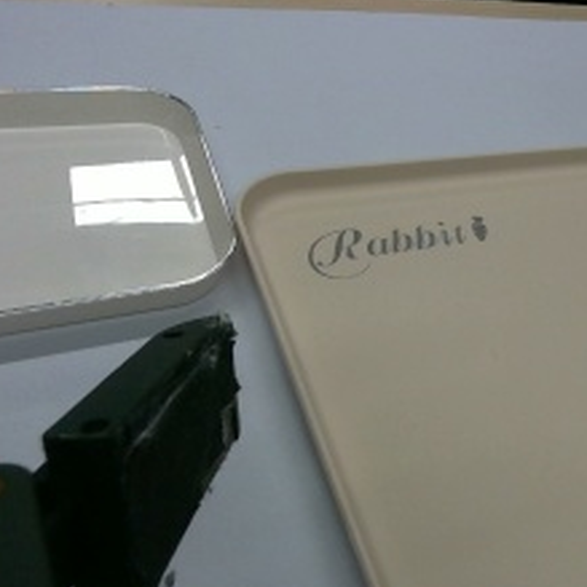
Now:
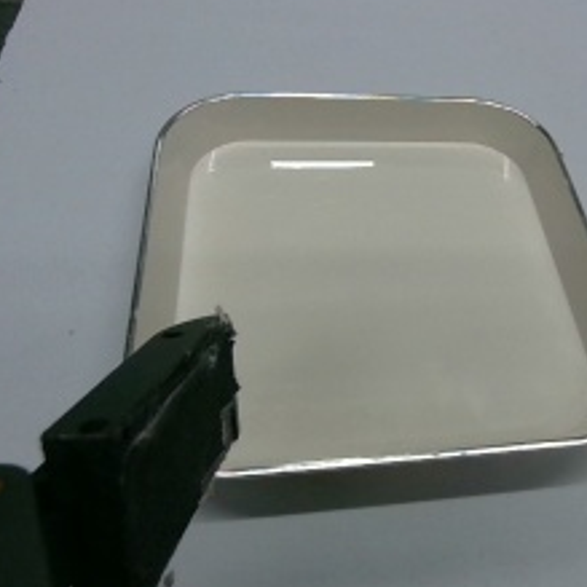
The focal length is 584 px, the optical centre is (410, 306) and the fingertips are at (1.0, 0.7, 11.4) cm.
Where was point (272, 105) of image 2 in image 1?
out of view
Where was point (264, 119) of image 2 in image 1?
out of view
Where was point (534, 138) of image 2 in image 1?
[180, 111]
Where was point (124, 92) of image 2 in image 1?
out of view
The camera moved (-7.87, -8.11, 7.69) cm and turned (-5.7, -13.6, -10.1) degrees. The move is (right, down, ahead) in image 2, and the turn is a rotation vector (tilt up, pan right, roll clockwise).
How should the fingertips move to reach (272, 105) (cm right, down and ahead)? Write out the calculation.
Same point in image 1: out of view, so can't triangulate
Depth ≈ 23.7 cm
Right of the camera = (x - centre x) * depth / focal length = (272 - 410) * 23.7 / 584 = -5.6 cm
Down from the camera = (y - centre y) * depth / focal length = (105 - 306) * 23.7 / 584 = -8.2 cm
Offset = (right, down, depth) - fingertips = (-5.6, -8.2, 23.7) - (1.0, 0.7, 11.4) = (-6.6, -8.9, 12.3) cm
Is that point where the fingertips would close? no
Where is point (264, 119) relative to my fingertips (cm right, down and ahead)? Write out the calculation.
Same point in image 1: out of view, so can't triangulate
Depth ≈ 24.0 cm
Right of the camera = (x - centre x) * depth / focal length = (264 - 410) * 24.0 / 584 = -6.0 cm
Down from the camera = (y - centre y) * depth / focal length = (119 - 306) * 24.0 / 584 = -7.7 cm
Offset = (right, down, depth) - fingertips = (-6.0, -7.7, 24.0) - (1.0, 0.7, 11.4) = (-7.0, -8.4, 12.6) cm
Is that point where the fingertips would close? no
